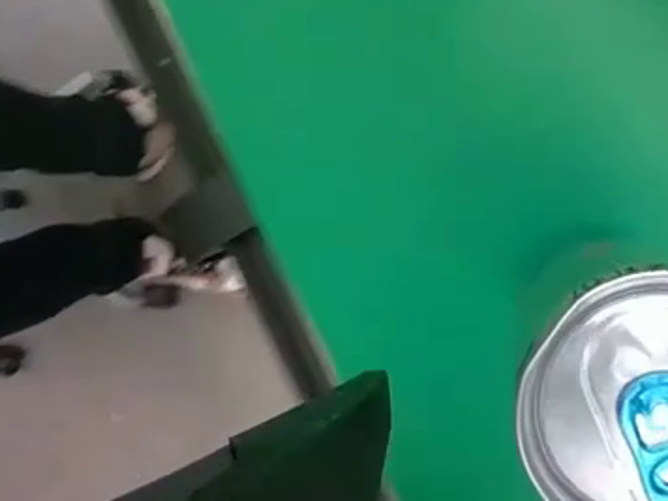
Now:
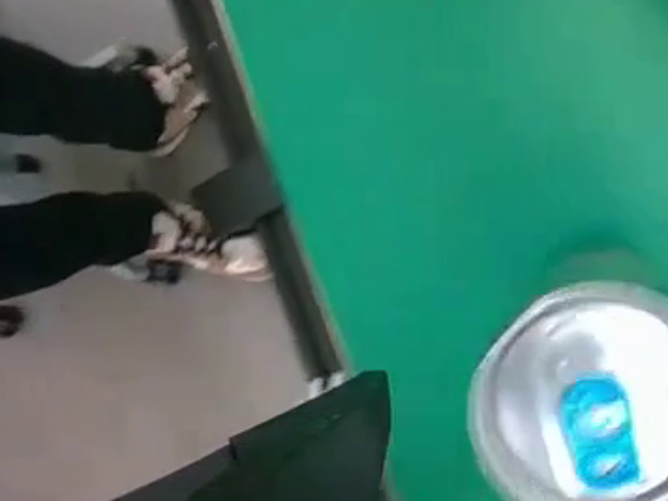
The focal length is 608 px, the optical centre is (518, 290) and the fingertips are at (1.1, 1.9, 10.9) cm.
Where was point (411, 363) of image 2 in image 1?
[406, 371]
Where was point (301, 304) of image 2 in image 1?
[284, 323]
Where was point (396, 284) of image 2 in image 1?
[384, 289]
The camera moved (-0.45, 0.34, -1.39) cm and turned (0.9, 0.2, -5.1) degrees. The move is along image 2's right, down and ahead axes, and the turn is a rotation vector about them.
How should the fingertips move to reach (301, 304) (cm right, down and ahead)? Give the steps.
Same point in image 1: (284, 323)
Lens distortion: small
Corrected for the turn = (284, 323) rotated by (-0.9, -0.2, 5.1) degrees = (279, 312)
Shift in x = 279 - 301 = -22 px
Pixels from centre = 279 - 518 = -239 px
Depth = (focal length × move right - pixels from centre × move ahead) / shift = (608 × (-0.45) - (-239) × (-1.39)) / (-22) = (-273.6 - 332.21) / (-22) = -605.81 / (-22) = 27.5 cm
Right of the camera = (x - centre x) × depth / focal length = (301 - 518) × 27.5 / 608 = -9.8 cm
Down from the camera = (y - centre y) × depth / focal length = (304 - 290) × 27.5 / 608 = 0.6 cm
Offset = (right, down, depth) - fingertips = (-9.8, 0.6, 27.5) - (1.1, 1.9, 10.9) = (-10.9, -1.3, 16.6) cm
If I closed now, would that point be between the fingertips? no
